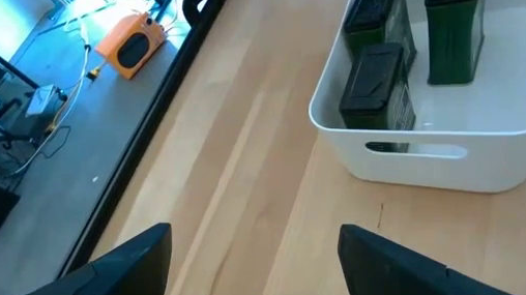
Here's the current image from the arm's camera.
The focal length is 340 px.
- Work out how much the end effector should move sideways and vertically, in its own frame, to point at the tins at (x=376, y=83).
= 9.0 centimeters right, 4.4 centimeters up
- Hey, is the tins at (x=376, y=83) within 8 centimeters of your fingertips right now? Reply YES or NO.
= NO
